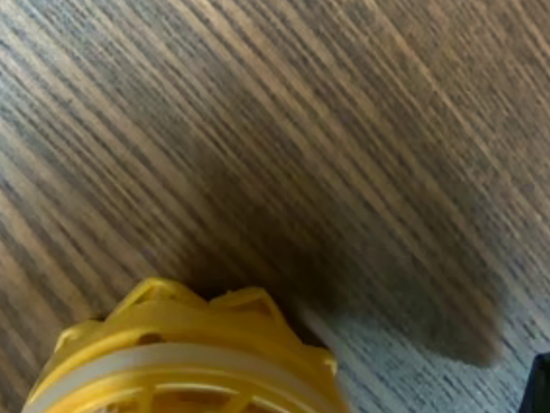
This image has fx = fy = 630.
distance from the spot at pixel (419,177) to the spot at pixel (268,326) (centimeters)	3.2
the spot at pixel (419,177) observed depth (centimeters)	9.8
camera range to the spot at pixel (268,326) (centimeters)	9.3
Distance (the spot at pixel (477,55), the spot at pixel (417,196)) (centimeters)	2.3
the spot at pixel (204,97) z-depth (centimeters)	9.1
the spot at pixel (169,169) z distance from camera (centimeters)	9.4
distance from camera to the spot at pixel (477,55) (centimeters)	9.3
